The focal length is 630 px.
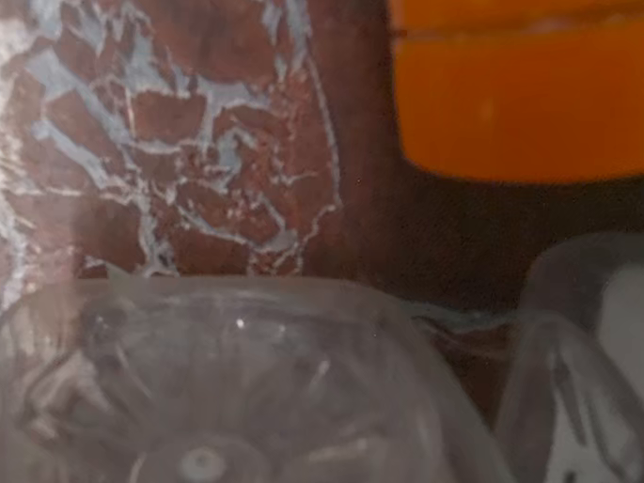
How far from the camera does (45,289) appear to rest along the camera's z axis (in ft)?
0.32

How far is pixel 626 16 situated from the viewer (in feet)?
0.19

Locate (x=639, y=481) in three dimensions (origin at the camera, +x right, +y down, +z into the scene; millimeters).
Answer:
(35, 26, 82)

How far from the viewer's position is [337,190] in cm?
10.4

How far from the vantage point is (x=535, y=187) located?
109 millimetres

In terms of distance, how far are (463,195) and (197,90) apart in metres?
0.04

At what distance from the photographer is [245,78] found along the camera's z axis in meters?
0.10

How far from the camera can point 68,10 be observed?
89 mm

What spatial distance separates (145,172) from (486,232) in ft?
0.18

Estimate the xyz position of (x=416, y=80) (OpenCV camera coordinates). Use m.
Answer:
(0.009, -0.015, 0.067)

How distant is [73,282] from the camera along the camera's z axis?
0.325 ft

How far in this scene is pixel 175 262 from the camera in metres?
0.10

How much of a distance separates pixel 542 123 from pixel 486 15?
10 millimetres

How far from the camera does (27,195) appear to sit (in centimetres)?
9.5

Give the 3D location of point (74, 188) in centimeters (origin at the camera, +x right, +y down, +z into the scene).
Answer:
(-4.0, -0.8, 9.6)
